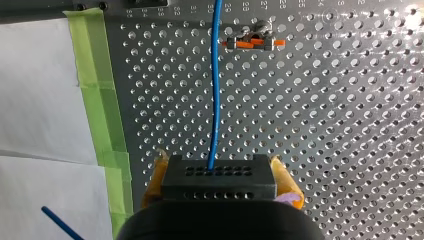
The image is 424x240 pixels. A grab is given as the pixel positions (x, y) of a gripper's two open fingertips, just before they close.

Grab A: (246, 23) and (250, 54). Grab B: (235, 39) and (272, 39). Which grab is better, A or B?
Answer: A

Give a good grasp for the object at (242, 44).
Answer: [[255, 60], [256, 18]]

